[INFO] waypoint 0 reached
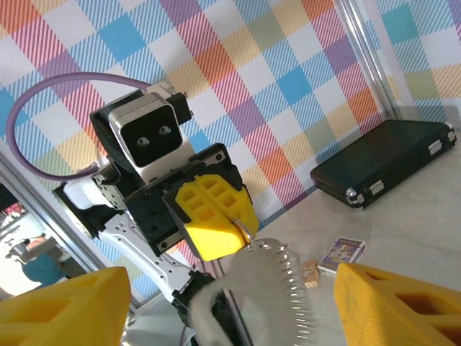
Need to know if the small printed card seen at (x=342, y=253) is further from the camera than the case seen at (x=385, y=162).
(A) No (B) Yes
A
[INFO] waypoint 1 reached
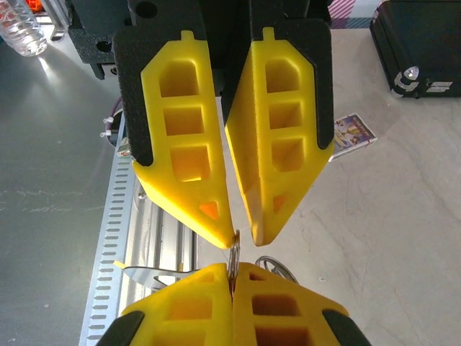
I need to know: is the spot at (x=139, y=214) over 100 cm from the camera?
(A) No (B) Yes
A
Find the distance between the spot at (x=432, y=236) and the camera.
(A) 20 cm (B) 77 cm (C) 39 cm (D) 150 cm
C
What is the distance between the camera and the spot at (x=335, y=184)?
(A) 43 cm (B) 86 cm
A
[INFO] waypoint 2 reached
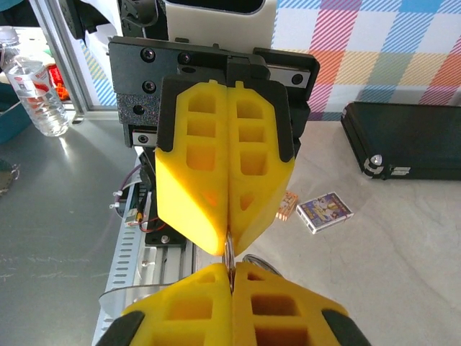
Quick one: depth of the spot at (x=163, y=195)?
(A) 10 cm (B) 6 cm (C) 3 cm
A
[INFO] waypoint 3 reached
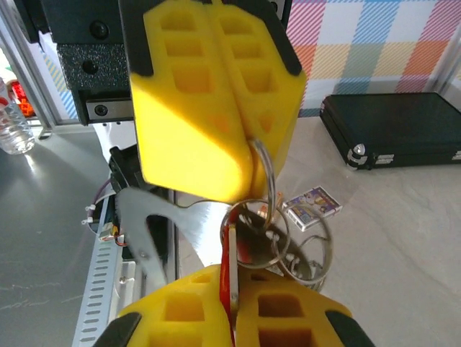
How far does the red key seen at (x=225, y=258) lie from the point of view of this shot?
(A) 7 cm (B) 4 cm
A
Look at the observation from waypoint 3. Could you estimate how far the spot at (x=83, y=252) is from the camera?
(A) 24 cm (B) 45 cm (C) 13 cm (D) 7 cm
B
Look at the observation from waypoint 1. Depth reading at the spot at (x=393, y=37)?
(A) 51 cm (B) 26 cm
A
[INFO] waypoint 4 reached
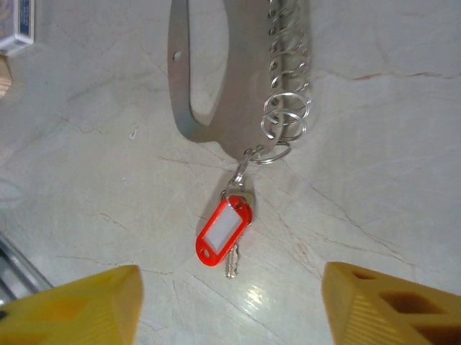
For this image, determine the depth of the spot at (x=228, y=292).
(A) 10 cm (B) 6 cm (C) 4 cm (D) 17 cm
D
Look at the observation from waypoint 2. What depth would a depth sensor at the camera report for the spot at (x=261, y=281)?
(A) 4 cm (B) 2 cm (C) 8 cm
C
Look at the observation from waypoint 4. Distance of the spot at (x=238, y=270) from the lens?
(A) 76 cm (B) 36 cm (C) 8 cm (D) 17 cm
D
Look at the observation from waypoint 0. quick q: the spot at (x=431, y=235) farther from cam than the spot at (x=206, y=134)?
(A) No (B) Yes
A
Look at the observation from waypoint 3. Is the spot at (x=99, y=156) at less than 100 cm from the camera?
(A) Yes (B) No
A
